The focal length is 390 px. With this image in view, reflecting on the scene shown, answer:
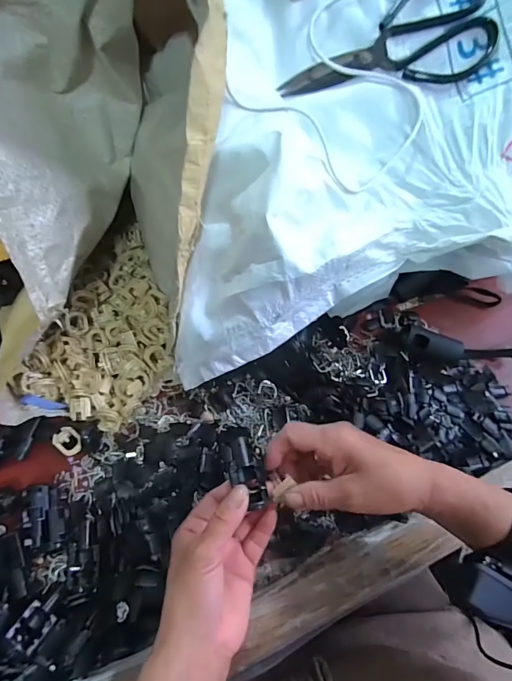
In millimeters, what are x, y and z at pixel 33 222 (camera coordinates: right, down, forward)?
(-162, -86, 280)

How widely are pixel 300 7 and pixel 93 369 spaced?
15.91 inches

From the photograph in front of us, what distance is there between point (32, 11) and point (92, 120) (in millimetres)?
83

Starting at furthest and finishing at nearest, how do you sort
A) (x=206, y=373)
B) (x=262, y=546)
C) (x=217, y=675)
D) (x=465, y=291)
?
(x=465, y=291), (x=206, y=373), (x=262, y=546), (x=217, y=675)

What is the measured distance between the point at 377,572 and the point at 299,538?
72mm

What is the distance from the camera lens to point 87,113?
1.128 feet

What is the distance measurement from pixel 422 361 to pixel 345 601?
25.1 centimetres

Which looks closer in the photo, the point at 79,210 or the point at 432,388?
the point at 79,210

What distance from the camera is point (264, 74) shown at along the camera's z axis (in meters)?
0.39

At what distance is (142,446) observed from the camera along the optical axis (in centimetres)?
38.3

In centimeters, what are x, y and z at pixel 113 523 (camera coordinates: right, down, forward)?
(-12.7, 16.4, 33.8)

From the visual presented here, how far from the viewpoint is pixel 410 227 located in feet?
1.17

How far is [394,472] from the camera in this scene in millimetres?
274

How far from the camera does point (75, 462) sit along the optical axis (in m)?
0.38

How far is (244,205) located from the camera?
1.147 feet

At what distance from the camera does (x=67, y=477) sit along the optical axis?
36.9cm

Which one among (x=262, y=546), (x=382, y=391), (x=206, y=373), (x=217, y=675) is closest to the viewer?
(x=217, y=675)

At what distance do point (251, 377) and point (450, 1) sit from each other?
414mm

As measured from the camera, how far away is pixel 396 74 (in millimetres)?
390

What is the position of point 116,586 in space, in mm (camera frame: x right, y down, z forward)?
(-119, 210, 321)

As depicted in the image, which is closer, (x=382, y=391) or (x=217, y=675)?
(x=217, y=675)

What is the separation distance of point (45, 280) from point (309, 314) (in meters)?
0.22

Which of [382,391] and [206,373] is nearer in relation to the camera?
[206,373]
